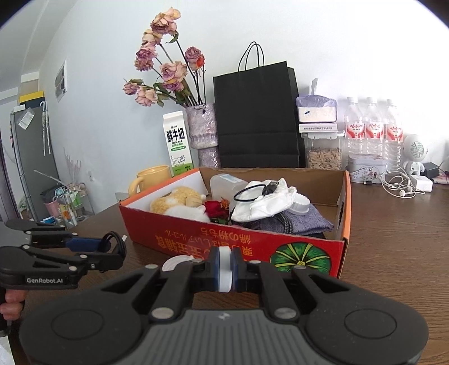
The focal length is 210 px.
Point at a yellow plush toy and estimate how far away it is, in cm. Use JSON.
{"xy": [181, 195], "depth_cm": 35.6}
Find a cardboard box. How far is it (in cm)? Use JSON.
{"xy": [172, 236], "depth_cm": 25.9}
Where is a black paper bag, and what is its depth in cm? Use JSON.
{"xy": [256, 112], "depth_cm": 55.0}
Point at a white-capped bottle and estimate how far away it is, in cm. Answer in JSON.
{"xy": [373, 121], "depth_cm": 44.3}
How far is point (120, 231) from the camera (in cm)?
39.1
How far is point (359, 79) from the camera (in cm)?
43.7
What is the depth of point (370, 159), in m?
0.418
